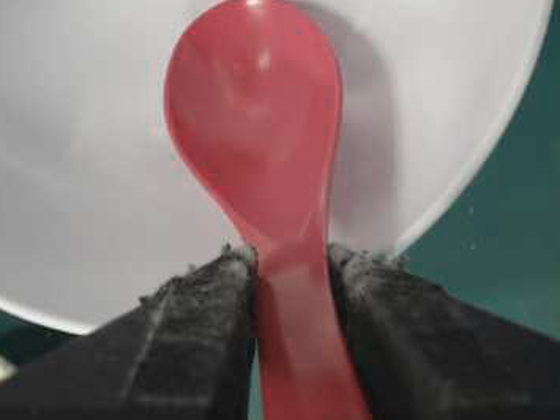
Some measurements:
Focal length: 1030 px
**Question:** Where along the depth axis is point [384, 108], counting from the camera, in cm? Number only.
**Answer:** 21.5

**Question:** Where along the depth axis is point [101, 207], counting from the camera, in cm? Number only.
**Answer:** 22.4

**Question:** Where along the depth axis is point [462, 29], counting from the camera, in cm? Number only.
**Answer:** 19.8

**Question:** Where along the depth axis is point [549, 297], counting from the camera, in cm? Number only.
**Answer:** 25.2

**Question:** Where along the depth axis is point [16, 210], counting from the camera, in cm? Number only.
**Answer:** 21.7

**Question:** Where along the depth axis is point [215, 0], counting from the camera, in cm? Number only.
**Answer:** 24.1

